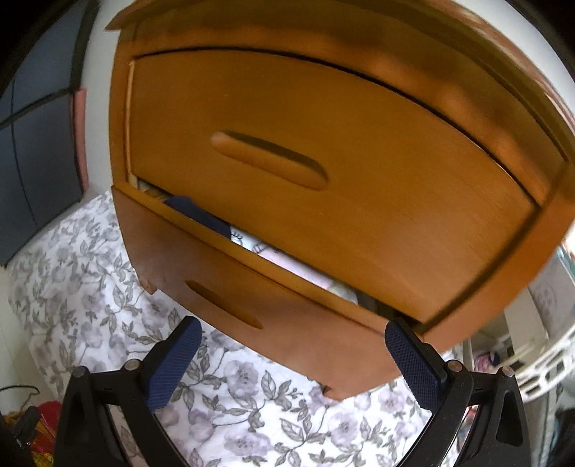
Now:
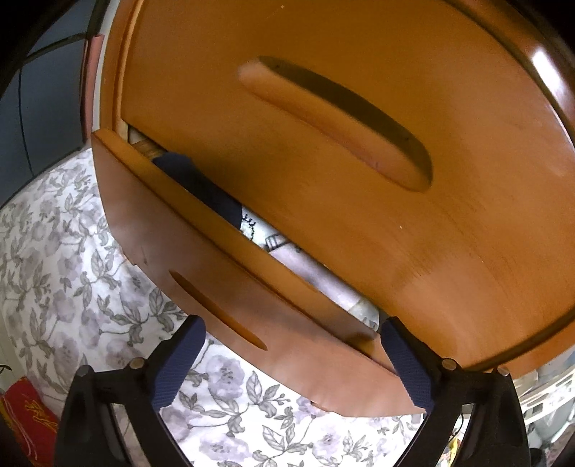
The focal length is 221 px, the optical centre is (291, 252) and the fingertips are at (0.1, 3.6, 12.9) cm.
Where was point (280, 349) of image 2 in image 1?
[281, 330]
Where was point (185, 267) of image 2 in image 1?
[197, 273]
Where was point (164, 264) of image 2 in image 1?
[181, 278]
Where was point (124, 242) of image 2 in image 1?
[146, 269]
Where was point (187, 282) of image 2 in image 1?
[199, 286]
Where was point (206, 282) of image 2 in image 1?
[215, 282]
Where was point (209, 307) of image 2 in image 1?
[219, 303]
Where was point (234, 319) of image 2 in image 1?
[236, 306]
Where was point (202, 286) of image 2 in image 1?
[212, 286]
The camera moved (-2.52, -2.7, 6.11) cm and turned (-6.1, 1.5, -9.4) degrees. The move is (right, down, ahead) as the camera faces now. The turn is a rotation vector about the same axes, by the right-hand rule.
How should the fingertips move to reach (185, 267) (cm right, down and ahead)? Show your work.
Same point in image 1: (197, 273)
Lens distortion: small
With the camera's turn undone = (197, 273) rotated by (6.1, -1.5, 9.4) degrees = (190, 233)
Disparity in y = 233 - 267 = -34 px
Pixels from centre = 233 - 252 = -19 px
Depth = (focal length · move down - pixels from centre · move ahead) / disparity = (221 · (-2.7) - (-19) · 6.11) / (-34) = (-596.7 - (-116.09)) / (-34) = -480.61 / (-34) = 14.1 cm
Right of the camera ≈ -7.3 cm
Down from the camera ≈ 1.0 cm
Offset = (right, down, depth) - fingertips = (-7.3, 1.0, 14.1) - (0.1, 3.6, 12.9) = (-7.4, -2.6, 1.2) cm
Between the fingers? no
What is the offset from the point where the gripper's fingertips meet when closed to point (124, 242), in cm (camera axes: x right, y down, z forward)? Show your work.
Same point in image 1: (146, 269)
Lens distortion: large, but it mostly cancels out here
With the camera's turn undone = (146, 269) rotated by (6.1, -1.5, 9.4) degrees = (138, 221)
Disparity in y = 221 - 242 = -21 px
Pixels from centre = 221 - 252 = -31 px
Depth = (focal length · move down - pixels from centre · move ahead) / disparity = (221 · (-2.7) - (-31) · 6.11) / (-21) = (-596.7 - (-189.41)) / (-21) = -407.29 / (-21) = 19.4 cm
Right of the camera ≈ -18.4 cm
Down from the camera ≈ -1.2 cm
Offset = (right, down, depth) - fingertips = (-18.4, -1.2, 19.4) - (0.1, 3.6, 12.9) = (-18.5, -4.8, 6.5) cm
Between the fingers? no
